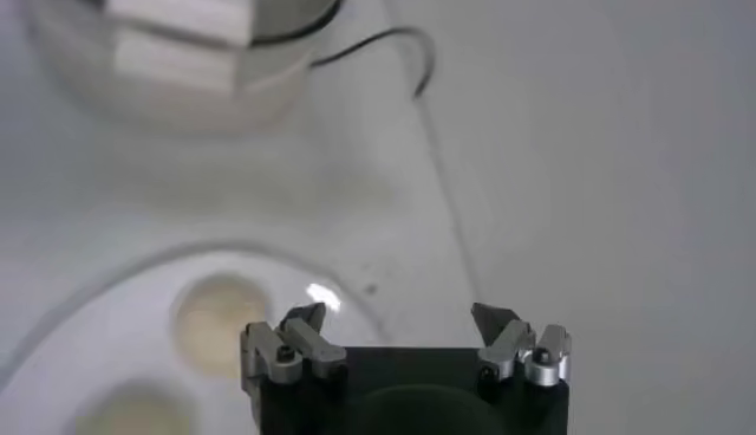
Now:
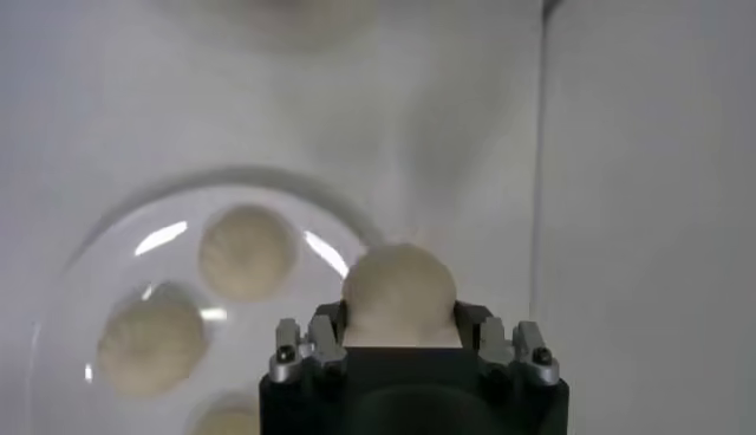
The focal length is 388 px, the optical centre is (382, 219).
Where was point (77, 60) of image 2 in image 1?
[38, 68]
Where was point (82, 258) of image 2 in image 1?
[77, 278]
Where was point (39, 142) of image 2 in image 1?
[2, 156]
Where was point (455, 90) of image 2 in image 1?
[423, 62]
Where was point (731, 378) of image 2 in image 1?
out of view
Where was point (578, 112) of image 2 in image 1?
[537, 54]
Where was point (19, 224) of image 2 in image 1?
out of view
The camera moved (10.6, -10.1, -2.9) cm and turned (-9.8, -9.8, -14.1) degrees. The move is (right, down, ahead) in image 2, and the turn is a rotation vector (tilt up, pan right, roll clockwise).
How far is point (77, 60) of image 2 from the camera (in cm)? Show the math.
Match in image 1: (38, 68)
Lens distortion: small
Corrected for the turn = (38, 68) rotated by (9.8, 9.8, 14.1) degrees = (167, -62)
Shift in y = -62 − 60 = -122 px
Pixels from centre = -62 − 219 = -281 px
Depth = (focal length × move down − pixels from centre × move ahead) / shift = (388 × (-10.1) − (-281) × (-2.9)) / (-122) = (-3918.8 − 814.9) / (-122) = -4733.7 / (-122) = 38.8 cm
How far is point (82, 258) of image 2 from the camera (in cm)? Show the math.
Match in image 1: (77, 278)
Lens distortion: small
Corrected for the turn = (77, 278) rotated by (9.8, 9.8, 14.1) degrees = (174, 149)
Shift in y = 149 − 258 = -109 px
Pixels from centre = 149 − 219 = -70 px
Depth = (focal length × move down − pixels from centre × move ahead) / shift = (388 × (-10.1) − (-70) × (-2.9)) / (-109) = (-3918.8 − 203) / (-109) = -4121.8 / (-109) = 37.8 cm
